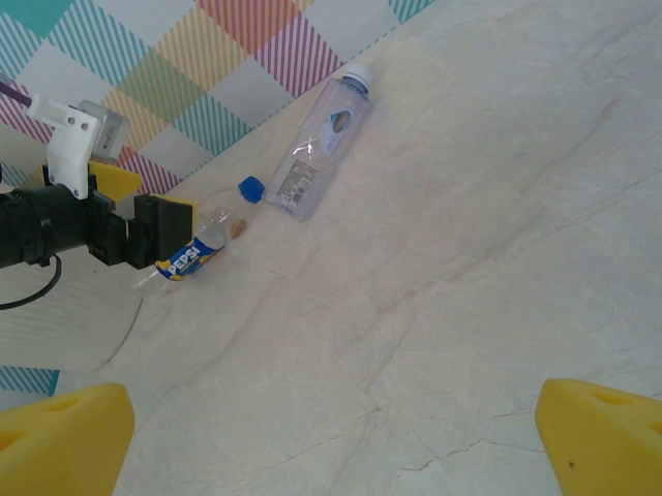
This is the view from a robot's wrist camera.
- Suppose the robot is aiming for the white cap at <357, 71> but is positioned above the blue cap at <251, 188> by mistake. To fix this, should it move left or right?
- Right
- If x runs from the photo's left edge rightward, is the blue cap at <251, 188>'s x minus the white cap at <357, 71>'s x positive?
- No
- With a gradient filter shading the lower part of the frame, which of the bottle at <300, 181> or the white cap at <357, 71> receives heavier shading?
- The bottle
